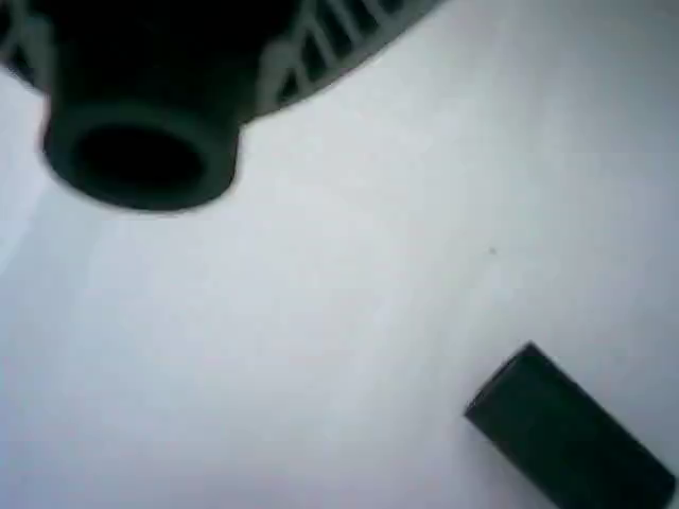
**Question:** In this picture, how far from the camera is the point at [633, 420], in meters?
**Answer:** Roughly 0.241 meters

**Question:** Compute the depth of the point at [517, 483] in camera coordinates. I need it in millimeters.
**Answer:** Roughly 235 millimeters

